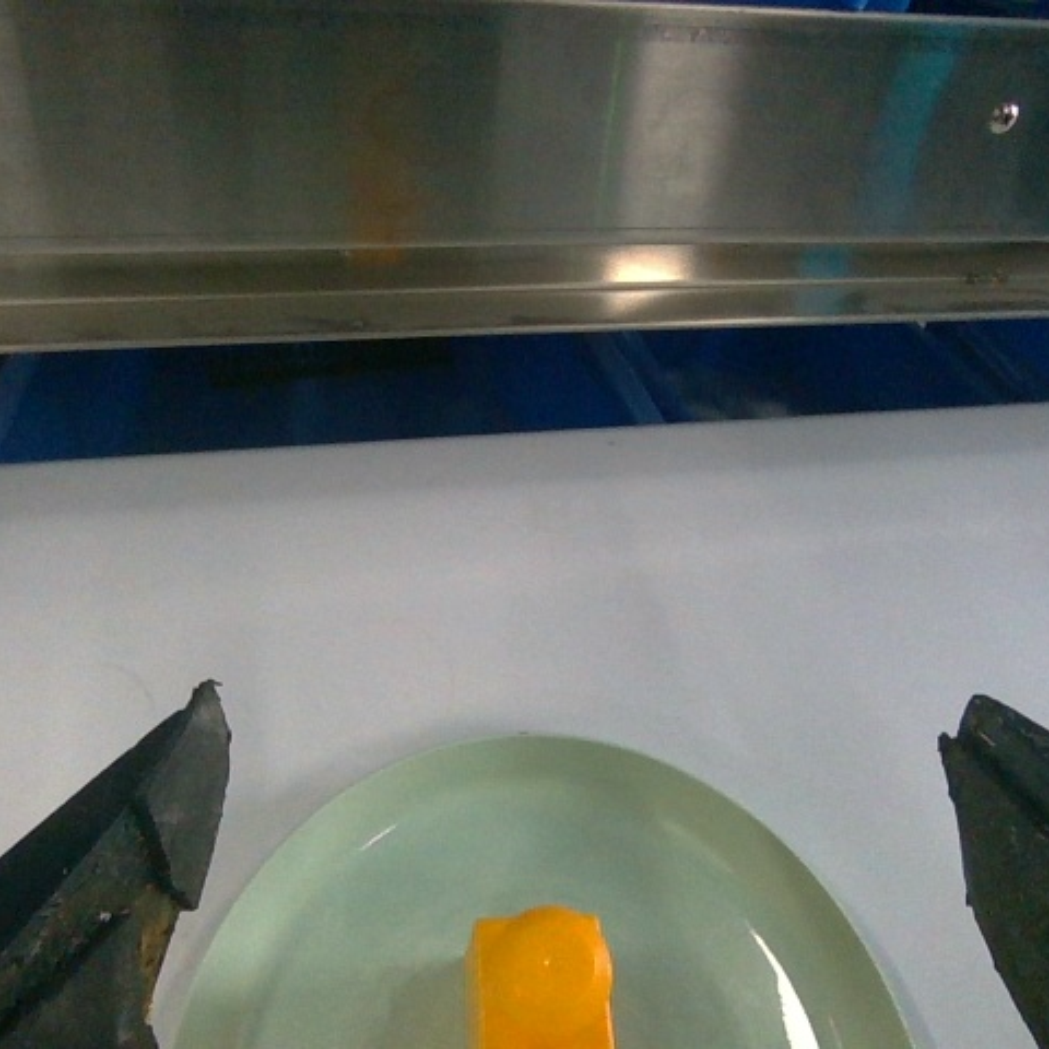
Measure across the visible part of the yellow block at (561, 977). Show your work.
Physical size ≈ 3.2 cm
Edges: (468, 977), (613, 977)
Size in pixels = 613 - 468 = 145 px
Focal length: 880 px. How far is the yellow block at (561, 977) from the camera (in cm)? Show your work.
Distance from the camera = focal length · physical size / size in pixels = 880 · 3.2 / 145 = 19.4 cm
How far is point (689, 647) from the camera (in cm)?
32.1
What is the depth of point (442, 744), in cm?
28.3
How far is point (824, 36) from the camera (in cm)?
25.3
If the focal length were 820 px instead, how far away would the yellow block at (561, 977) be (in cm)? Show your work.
Distance from the camera = focal length · physical size / size in pixels = 820 · 3.2 / 145 = 18.1 cm
